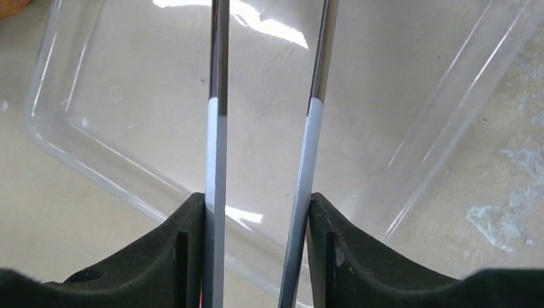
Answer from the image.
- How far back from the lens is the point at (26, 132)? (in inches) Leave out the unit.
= 11.4
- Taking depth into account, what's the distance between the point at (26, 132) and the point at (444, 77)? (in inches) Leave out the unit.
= 11.3
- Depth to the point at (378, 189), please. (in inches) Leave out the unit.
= 9.1
